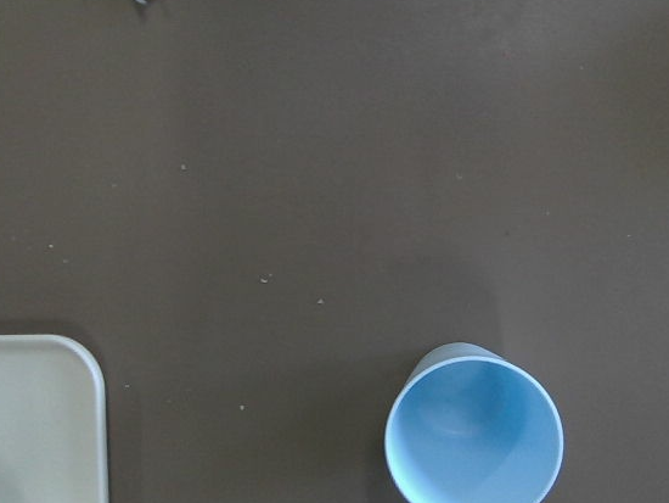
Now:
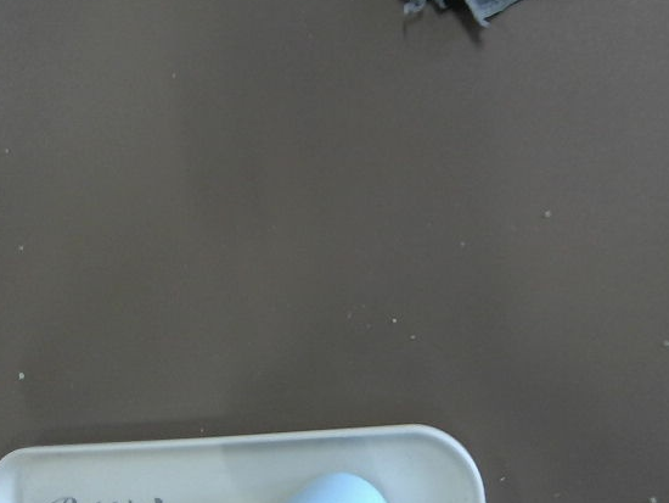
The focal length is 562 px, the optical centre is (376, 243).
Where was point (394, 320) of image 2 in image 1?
[51, 246]
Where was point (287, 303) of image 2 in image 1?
out of view
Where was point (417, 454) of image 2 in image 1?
[57, 361]
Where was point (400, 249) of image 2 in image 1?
[62, 184]
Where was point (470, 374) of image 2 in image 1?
[108, 296]
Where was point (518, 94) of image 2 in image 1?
[170, 64]
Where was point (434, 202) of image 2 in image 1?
[94, 147]
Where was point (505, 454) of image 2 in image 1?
[130, 365]
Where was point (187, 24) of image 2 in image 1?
out of view
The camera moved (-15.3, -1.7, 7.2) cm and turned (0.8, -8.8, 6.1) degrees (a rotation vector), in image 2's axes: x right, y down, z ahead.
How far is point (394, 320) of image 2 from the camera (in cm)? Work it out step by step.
In image 1: (51, 246)
Lens distortion: small
Corrected for the turn = (51, 246) rotated by (-0.8, 8.8, -6.1) degrees = (160, 281)
Parallax in x = 160 - 394 = -234 px
Pixels from centre = 160 - 376 = -216 px
Depth = (focal length * move right - pixels from centre * move ahead) / parallax = (562 * (-15.3) - (-216) * 7.2) / (-234) = (-8598.6 - (-1555.2)) / (-234) = -7043.4 / (-234) = 30.1 cm
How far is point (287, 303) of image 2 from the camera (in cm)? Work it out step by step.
In image 1: out of view, so can't triangulate
Estimated depth ~ 31.5 cm
